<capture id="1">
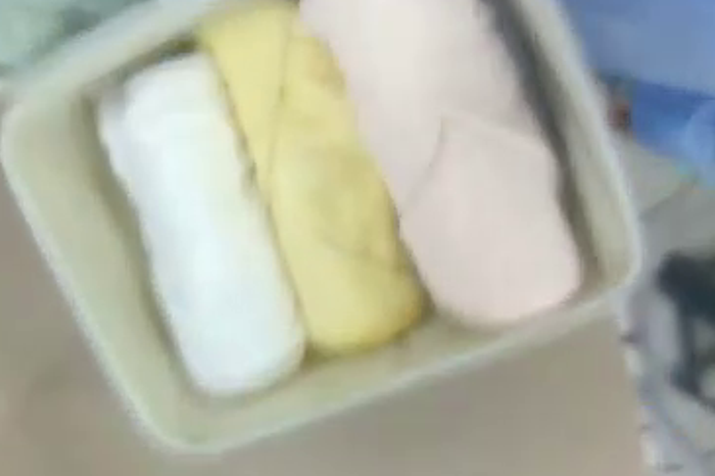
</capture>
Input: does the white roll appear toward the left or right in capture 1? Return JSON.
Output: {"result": "left"}
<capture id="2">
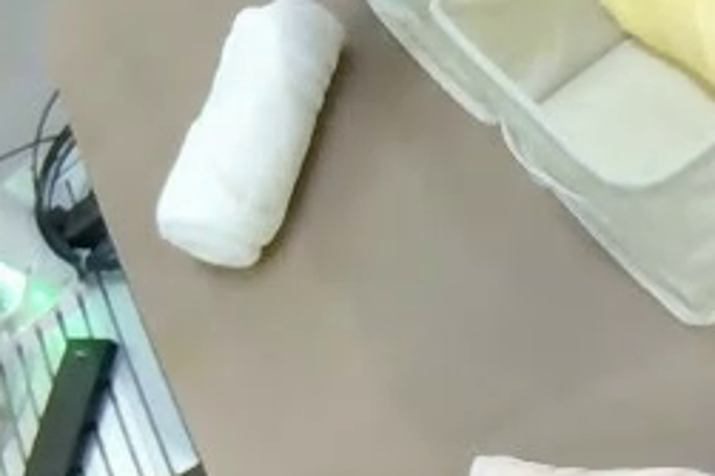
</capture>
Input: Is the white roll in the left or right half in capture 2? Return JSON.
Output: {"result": "left"}
